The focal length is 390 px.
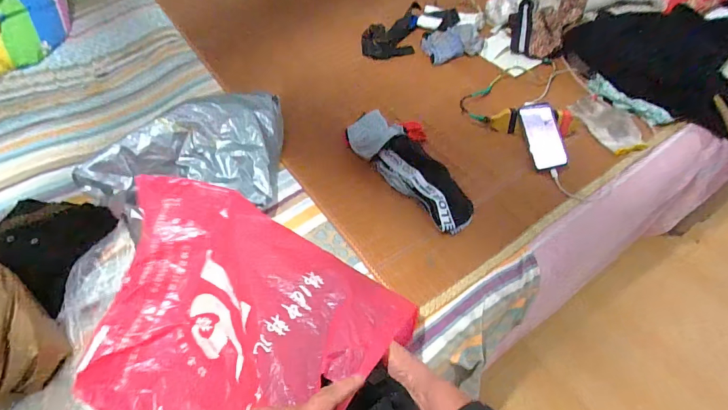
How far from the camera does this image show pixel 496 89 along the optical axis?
1182mm

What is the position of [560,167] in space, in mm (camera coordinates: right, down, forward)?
(482, -91, 954)

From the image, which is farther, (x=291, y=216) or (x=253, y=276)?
(x=291, y=216)

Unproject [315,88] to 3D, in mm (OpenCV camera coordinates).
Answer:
(-191, -457, 1521)

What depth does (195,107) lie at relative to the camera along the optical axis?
2.910 ft

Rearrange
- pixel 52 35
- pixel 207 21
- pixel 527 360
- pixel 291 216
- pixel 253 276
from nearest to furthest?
pixel 253 276 → pixel 291 216 → pixel 52 35 → pixel 207 21 → pixel 527 360

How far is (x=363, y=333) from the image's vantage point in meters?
0.479

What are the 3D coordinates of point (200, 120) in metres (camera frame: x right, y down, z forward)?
(-0.371, -0.191, 0.884)

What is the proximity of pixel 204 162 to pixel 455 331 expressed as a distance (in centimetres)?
64.1

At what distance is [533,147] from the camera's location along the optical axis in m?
0.978

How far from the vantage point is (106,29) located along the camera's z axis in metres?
1.563

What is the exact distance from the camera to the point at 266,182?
34.68 inches

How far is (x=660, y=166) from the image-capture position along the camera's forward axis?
1.098m

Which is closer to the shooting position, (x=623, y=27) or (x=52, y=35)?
(x=623, y=27)

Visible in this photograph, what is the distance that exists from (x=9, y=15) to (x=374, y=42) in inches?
50.39

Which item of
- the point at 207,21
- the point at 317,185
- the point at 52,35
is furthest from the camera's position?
the point at 207,21

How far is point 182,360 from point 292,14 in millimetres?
1454

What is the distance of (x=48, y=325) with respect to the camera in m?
0.697

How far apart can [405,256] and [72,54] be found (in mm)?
1462

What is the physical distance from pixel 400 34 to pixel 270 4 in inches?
25.23

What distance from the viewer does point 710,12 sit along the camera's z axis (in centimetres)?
140.5

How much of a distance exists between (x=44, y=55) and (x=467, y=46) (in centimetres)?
150.8

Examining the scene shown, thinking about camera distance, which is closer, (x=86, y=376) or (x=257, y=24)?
(x=86, y=376)
